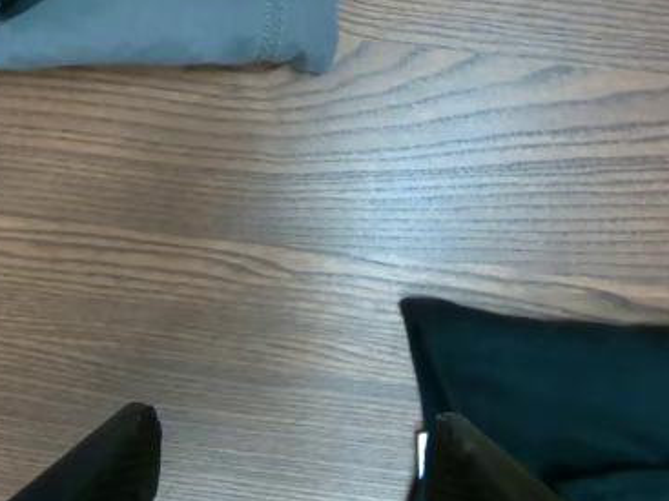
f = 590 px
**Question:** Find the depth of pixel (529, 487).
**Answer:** 0.071 metres.

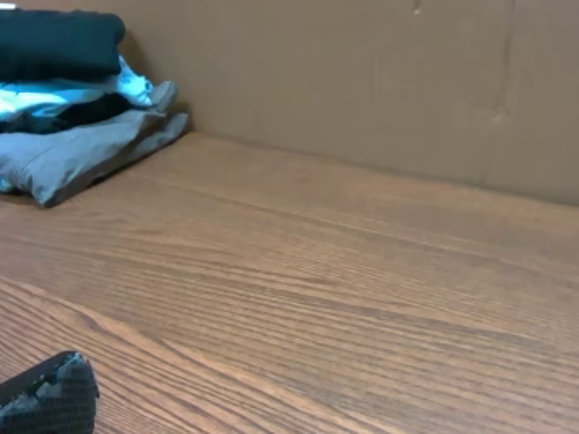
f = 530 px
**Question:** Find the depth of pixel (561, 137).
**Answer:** 0.543 metres.

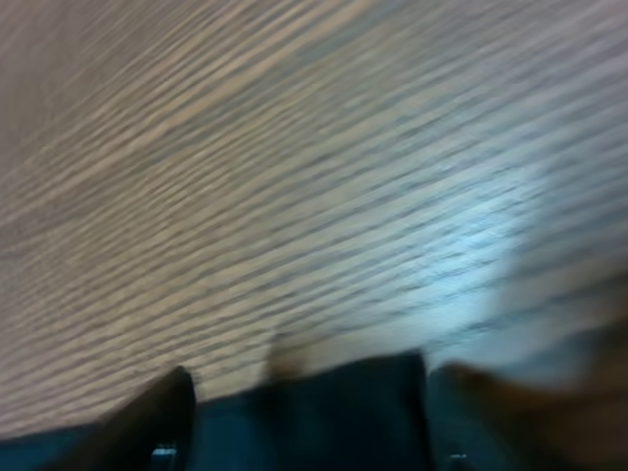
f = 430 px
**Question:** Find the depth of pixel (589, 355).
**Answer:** 0.088 metres.

